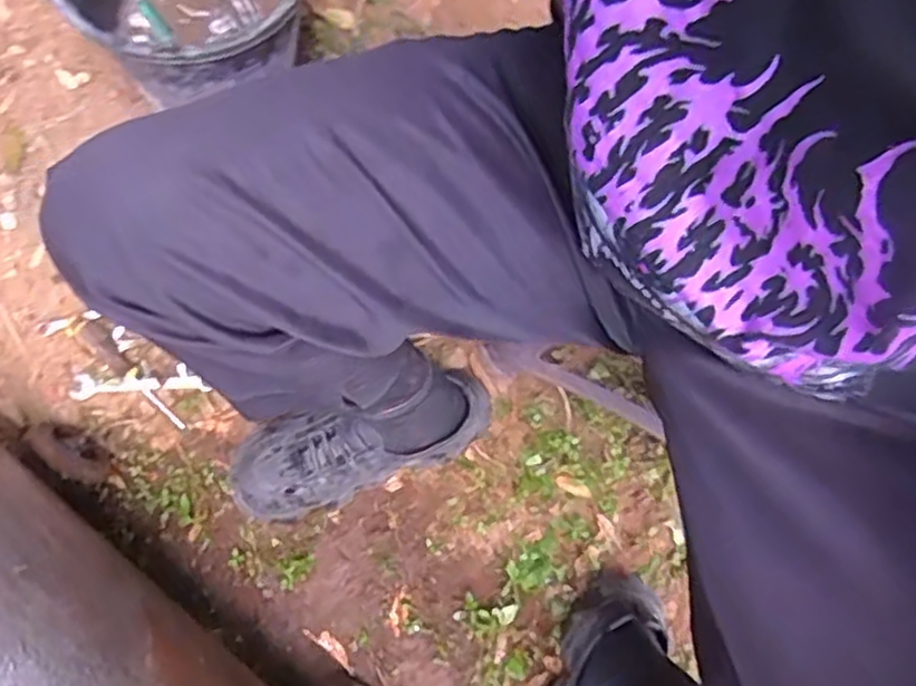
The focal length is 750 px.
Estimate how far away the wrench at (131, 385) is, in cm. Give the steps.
Edge pixels: (70, 390), (202, 381)
Real size across the view ≈ 16.1 cm
Size in the image = sqrt((202 - 70)^2 + (390 - 381)^2) = 132 px
Distance = focal length * real size / size in the image = 750 * 16.1 / 132 = 91.5 cm
